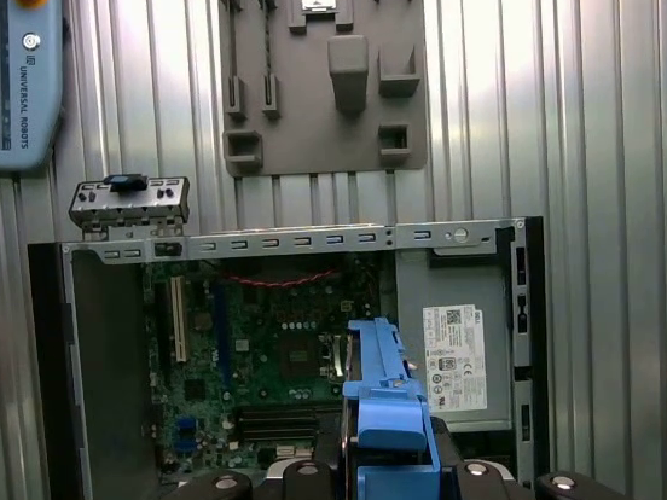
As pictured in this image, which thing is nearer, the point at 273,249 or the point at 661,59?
the point at 273,249

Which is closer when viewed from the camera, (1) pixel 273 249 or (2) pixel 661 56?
(1) pixel 273 249

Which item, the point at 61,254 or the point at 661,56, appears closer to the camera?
the point at 61,254

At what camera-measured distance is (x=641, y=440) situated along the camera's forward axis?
1.614 ft

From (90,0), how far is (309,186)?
0.30m

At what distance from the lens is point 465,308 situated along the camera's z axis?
338 millimetres

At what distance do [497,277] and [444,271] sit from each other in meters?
0.04

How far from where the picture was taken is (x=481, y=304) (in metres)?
0.34

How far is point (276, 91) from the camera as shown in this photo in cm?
47.8

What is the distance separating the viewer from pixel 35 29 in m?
0.47

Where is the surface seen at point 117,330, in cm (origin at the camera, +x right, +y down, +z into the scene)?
(-18.9, 7.1, 42.6)

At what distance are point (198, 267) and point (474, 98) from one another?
0.33 meters

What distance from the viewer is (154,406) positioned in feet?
1.65

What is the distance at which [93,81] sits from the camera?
1.672 feet

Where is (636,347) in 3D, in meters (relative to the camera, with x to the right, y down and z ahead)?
(0.320, 0.103, 0.488)

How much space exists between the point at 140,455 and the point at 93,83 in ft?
1.25

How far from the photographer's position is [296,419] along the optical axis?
1.609 feet
